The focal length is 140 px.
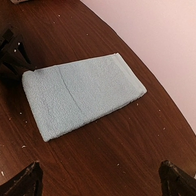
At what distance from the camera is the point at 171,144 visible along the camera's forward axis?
0.353 meters

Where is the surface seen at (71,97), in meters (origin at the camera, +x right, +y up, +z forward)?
(-0.056, 0.000, 0.290)

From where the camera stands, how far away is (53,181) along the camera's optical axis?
0.213 meters

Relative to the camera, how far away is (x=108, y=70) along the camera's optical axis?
0.369 metres

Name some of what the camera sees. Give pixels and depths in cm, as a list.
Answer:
- whole towel (81,94): 30.4 cm

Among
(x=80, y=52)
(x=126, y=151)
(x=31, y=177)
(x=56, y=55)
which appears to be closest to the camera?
(x=31, y=177)

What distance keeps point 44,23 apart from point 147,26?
0.343 meters

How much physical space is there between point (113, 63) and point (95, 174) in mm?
296

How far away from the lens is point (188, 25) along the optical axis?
304mm

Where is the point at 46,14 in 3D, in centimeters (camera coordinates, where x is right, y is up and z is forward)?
(-18.8, 30.4, 41.6)

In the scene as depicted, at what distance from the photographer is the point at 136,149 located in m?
0.307

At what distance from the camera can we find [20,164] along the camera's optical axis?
0.671ft

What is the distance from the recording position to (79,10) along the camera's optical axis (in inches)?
19.59

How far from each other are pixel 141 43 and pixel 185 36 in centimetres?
16.5

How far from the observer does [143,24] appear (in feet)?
1.339

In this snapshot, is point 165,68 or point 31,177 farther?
point 165,68

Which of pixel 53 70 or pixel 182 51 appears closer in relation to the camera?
pixel 53 70

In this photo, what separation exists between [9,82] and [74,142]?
0.194 m
